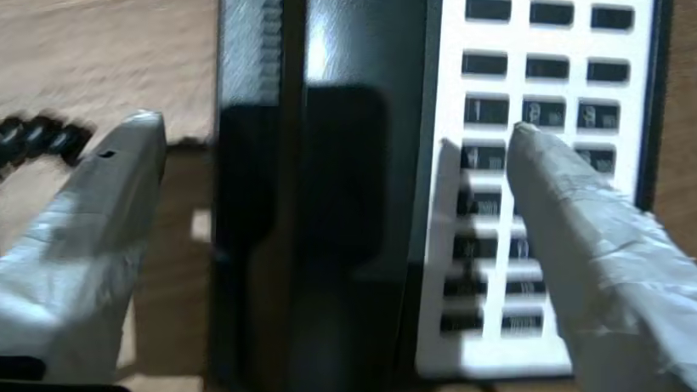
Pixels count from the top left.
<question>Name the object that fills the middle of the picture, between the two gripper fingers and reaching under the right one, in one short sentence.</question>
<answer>It appears to be a black desk telephone.</answer>
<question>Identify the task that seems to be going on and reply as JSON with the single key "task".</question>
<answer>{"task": "pressing a button on a telephone keypad"}</answer>
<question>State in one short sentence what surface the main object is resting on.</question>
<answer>It is resting on a wooden surface.</answer>
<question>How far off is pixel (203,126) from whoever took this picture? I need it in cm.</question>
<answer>21.2 centimetres.</answer>
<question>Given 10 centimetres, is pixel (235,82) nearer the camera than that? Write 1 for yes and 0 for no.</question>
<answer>0</answer>
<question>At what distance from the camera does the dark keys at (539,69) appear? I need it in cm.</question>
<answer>19.0 centimetres.</answer>
